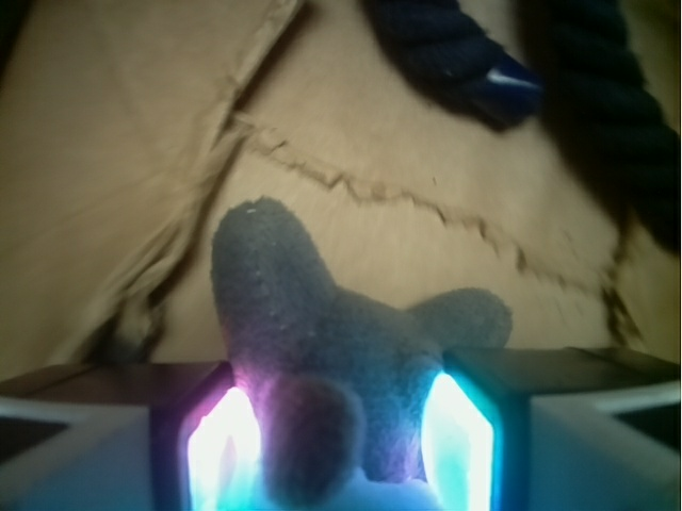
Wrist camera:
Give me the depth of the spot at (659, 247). It's about 0.082 metres away.
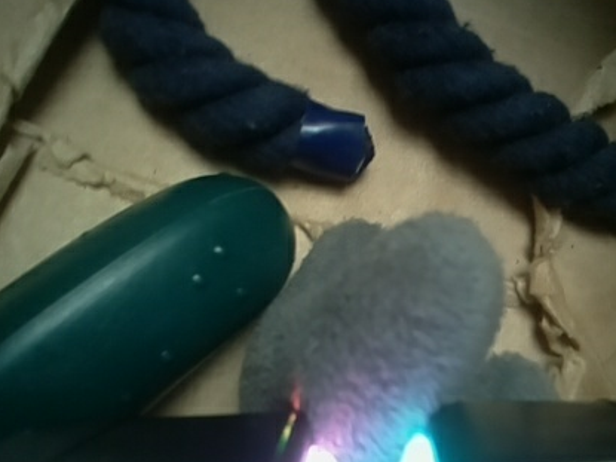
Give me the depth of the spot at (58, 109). It's about 0.091 metres away.
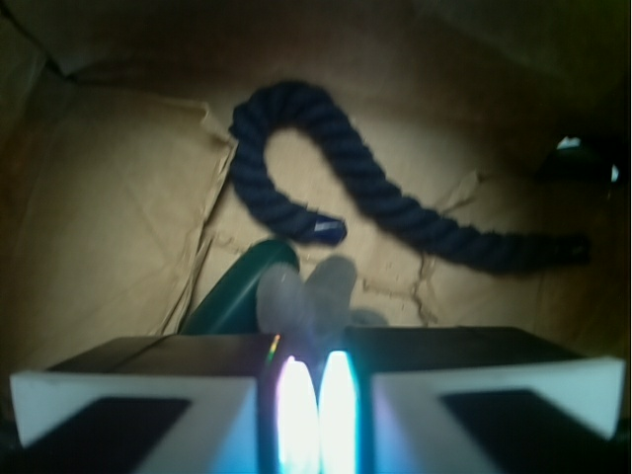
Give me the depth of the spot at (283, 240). It's about 0.143 metres away.
